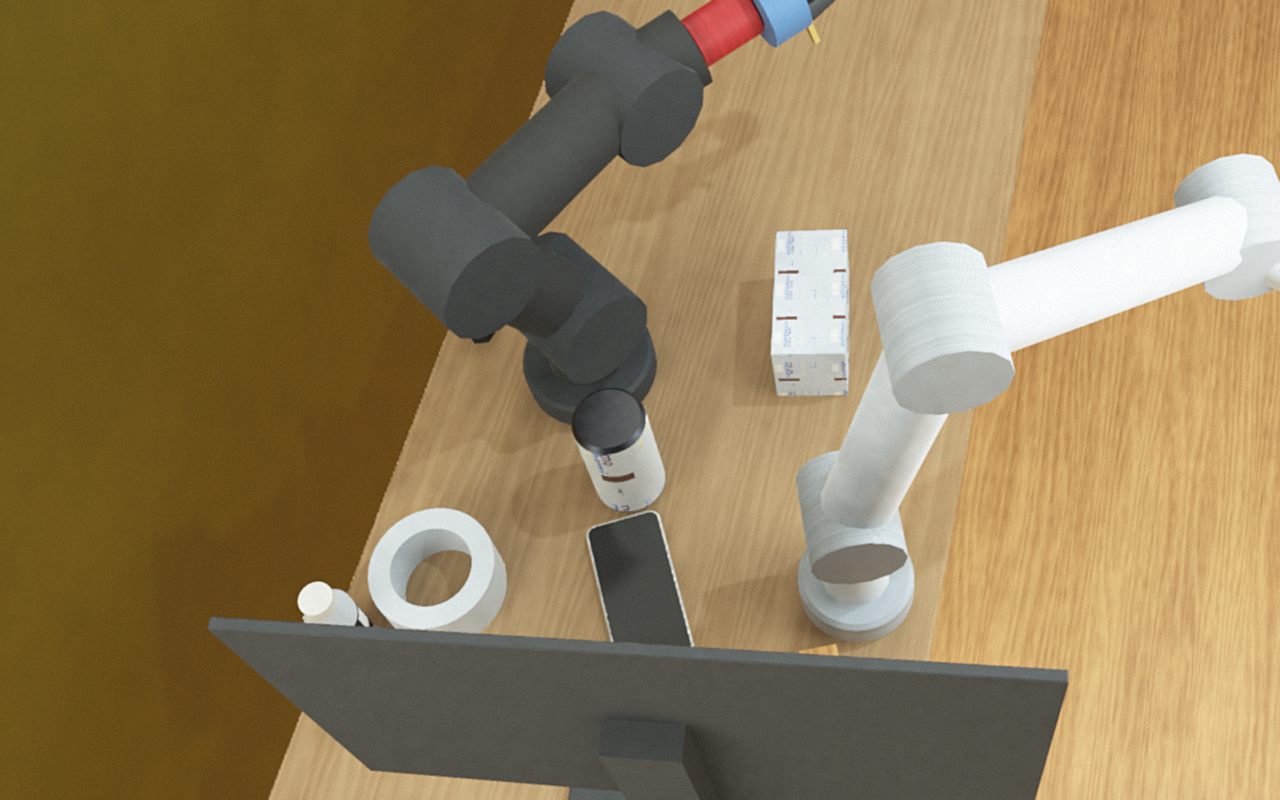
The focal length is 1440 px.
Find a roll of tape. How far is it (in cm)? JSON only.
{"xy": [426, 542], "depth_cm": 132.0}
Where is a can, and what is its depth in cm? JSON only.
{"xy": [619, 449], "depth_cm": 122.8}
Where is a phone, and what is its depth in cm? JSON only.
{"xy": [638, 581], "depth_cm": 128.5}
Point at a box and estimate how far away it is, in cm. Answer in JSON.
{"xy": [811, 313], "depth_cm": 131.6}
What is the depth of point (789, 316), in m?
1.319
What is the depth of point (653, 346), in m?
1.392
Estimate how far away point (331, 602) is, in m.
1.214
